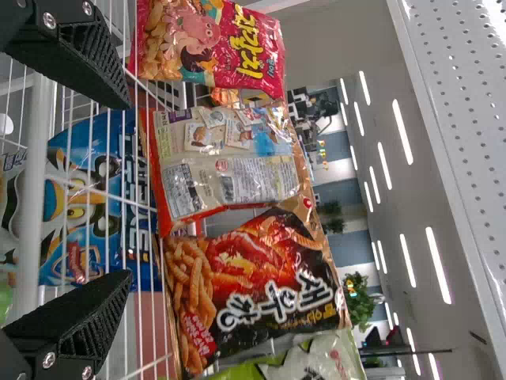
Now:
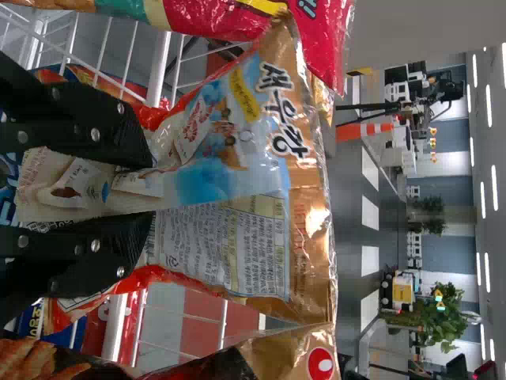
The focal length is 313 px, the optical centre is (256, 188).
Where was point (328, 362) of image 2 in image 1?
[310, 202]
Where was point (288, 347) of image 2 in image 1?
[296, 200]
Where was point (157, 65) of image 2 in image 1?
[183, 102]
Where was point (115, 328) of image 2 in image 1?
hidden
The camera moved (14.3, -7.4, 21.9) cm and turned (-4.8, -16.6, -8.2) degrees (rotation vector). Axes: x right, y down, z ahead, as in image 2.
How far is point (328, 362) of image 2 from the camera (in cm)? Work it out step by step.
In image 1: (310, 202)
Lens distortion: small
Without the rotation = (310, 202) rotated by (4.8, 16.6, 8.2) degrees = (410, 191)
Disparity in y = 191 - 362 = -171 px
Pixels from centre = 191 - 188 = 3 px
Depth = (focal length · move down - pixels from centre · move ahead) / disparity = (313 · (-7.4) - 3 · 21.9) / (-171) = (-2316.2 - 65.7) / (-171) = -2381.9 / (-171) = 13.9 cm
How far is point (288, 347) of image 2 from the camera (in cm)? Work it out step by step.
In image 1: (296, 200)
Lens distortion: small
Without the rotation = (296, 200) rotated by (4.8, 16.6, 8.2) degrees = (394, 187)
Disparity in y = 187 - 347 = -160 px
Pixels from centre = 187 - 188 = -1 px
Depth = (focal length · move down - pixels from centre · move ahead) / disparity = (313 · (-7.4) - (-1) · 21.9) / (-160) = (-2316.2 - (-21.9)) / (-160) = -2294.3 / (-160) = 14.3 cm
